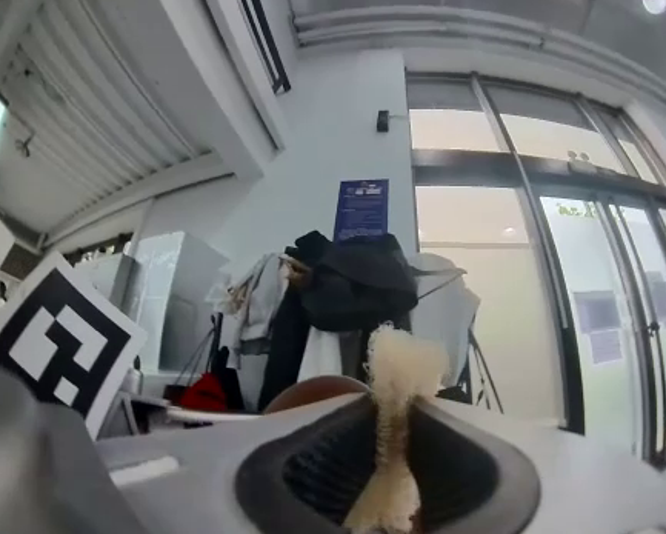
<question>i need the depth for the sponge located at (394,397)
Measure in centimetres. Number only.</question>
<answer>9</answer>
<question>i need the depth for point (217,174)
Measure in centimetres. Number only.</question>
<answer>178</answer>
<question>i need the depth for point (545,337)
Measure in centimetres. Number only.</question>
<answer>101</answer>
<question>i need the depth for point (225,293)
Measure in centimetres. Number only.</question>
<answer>96</answer>
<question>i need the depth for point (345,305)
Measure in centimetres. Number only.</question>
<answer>64</answer>
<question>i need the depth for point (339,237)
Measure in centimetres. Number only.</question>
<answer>126</answer>
